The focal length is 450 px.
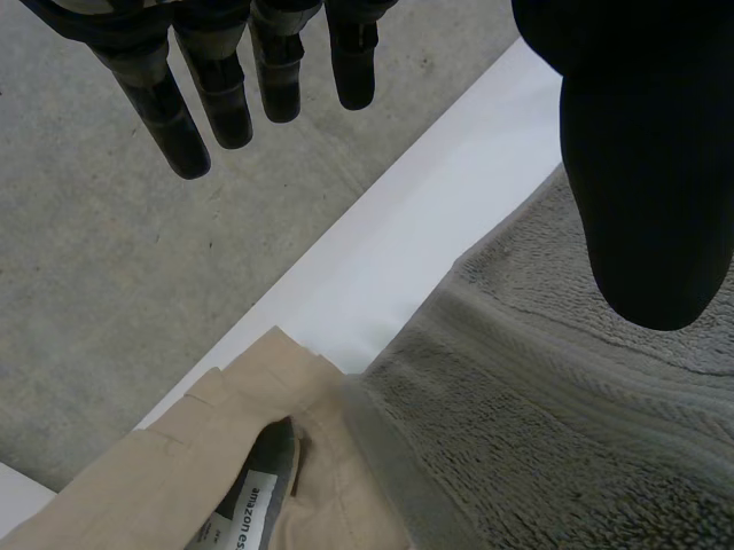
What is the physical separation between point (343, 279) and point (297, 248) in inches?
8.43

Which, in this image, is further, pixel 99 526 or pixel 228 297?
pixel 228 297

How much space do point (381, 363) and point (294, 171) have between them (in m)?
0.419

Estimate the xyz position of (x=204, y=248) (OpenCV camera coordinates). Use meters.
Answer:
(-0.219, -0.041, 0.602)

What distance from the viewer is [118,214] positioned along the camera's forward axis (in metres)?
0.557

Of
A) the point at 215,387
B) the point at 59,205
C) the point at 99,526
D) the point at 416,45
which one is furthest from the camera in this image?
the point at 416,45

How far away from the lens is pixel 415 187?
20.40 inches

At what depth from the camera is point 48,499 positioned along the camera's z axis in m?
0.542

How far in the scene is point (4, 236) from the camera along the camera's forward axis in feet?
1.692

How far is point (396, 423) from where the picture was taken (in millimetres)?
235

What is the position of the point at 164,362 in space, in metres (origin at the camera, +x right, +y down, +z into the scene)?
(-0.273, 0.113, 0.602)

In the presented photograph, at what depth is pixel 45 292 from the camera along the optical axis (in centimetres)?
53.9

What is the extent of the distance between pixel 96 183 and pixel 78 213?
0.138ft

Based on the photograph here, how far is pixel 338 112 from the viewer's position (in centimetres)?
64.6

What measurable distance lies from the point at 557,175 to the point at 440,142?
0.292 metres

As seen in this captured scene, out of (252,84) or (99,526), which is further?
(252,84)

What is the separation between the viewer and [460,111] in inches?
25.16

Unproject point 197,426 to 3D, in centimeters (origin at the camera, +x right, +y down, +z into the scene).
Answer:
(-9.2, 8.0, 24.3)

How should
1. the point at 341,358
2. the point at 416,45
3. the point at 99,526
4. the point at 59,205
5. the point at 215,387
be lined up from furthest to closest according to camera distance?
the point at 416,45 > the point at 59,205 > the point at 341,358 > the point at 215,387 > the point at 99,526

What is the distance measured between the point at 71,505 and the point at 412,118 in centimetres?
63.0

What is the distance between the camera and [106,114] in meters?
0.537

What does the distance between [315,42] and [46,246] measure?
1.424 ft
